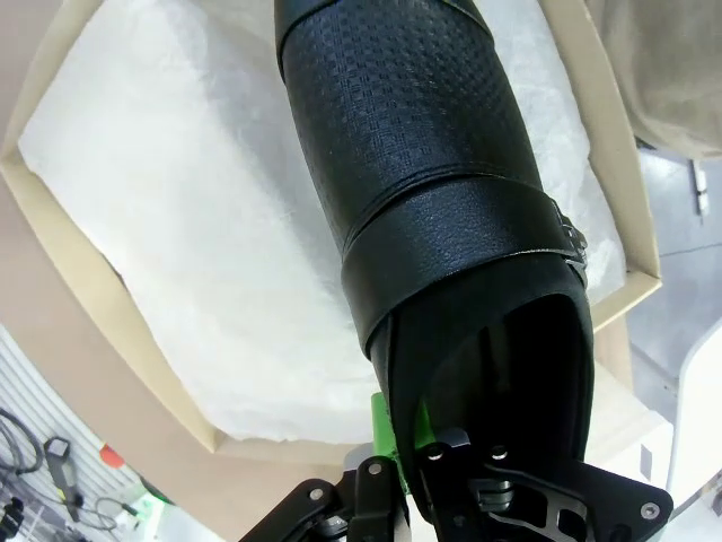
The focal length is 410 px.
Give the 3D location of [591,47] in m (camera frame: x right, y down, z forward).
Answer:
(0.139, -0.140, 0.194)

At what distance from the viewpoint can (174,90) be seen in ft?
0.601

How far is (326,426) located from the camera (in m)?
0.291

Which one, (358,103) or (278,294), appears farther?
(278,294)

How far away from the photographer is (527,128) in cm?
21.8

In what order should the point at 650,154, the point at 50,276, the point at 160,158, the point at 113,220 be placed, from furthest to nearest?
the point at 650,154, the point at 50,276, the point at 113,220, the point at 160,158

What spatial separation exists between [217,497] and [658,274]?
0.545 metres

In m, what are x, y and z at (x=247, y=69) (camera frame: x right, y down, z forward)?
(-0.057, -0.102, 0.177)

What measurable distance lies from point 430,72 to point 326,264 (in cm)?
13.1

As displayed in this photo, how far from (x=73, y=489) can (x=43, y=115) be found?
749 mm

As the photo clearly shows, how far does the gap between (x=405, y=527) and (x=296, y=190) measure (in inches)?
6.37

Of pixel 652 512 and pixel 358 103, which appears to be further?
pixel 358 103

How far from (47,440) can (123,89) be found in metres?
0.719

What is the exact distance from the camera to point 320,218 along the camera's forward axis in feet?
0.691

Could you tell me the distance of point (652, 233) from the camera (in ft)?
0.770

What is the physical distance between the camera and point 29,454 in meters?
0.576

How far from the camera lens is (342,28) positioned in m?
0.105

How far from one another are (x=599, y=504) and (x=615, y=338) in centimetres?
41.5

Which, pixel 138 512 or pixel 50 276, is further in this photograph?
pixel 138 512

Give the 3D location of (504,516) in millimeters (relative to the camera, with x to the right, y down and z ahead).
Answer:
(38, 64, 93)

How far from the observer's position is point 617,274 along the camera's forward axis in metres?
0.275

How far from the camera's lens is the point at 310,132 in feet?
0.388

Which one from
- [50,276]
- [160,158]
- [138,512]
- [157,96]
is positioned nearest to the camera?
[157,96]
